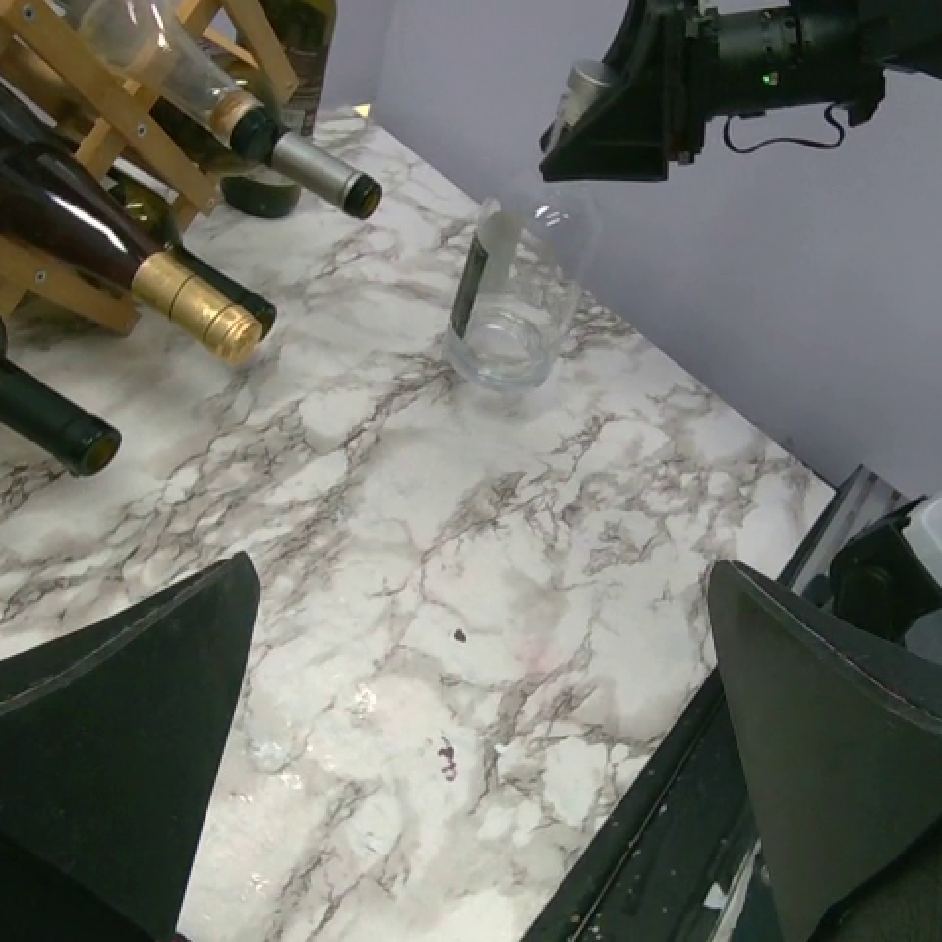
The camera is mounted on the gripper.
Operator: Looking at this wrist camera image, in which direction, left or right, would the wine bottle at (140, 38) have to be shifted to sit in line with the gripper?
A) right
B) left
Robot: A) right
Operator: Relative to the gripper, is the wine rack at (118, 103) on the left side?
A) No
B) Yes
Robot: B) Yes
